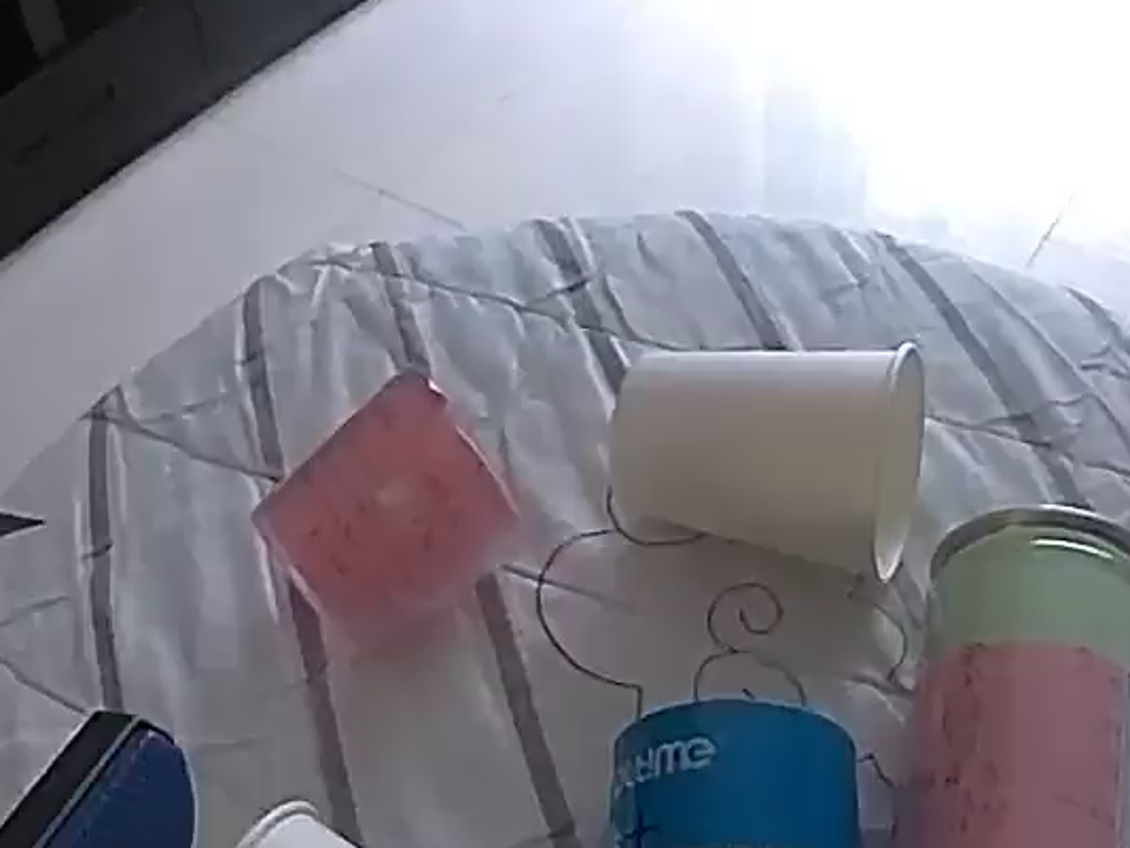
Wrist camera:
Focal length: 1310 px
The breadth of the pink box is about 0.067 m.
